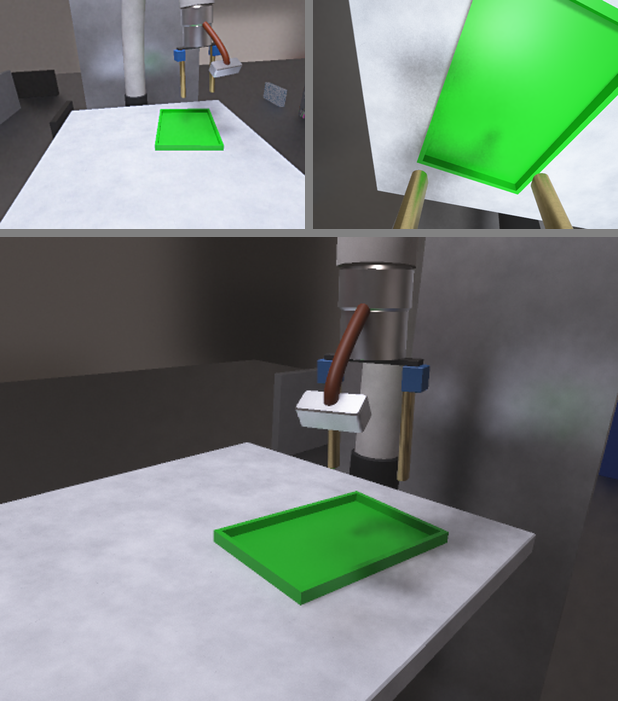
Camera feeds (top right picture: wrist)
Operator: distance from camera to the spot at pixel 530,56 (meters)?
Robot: Approximately 0.164 meters.
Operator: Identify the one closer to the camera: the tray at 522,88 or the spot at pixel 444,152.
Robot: The tray at 522,88.
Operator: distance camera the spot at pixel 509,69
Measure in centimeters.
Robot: Approximately 17.2 centimeters.
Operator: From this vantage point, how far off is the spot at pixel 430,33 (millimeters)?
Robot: Approximately 162 millimeters.
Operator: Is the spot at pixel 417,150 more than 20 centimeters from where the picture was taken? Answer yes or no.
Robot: Yes.
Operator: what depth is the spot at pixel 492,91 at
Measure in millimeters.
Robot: Approximately 186 millimeters.
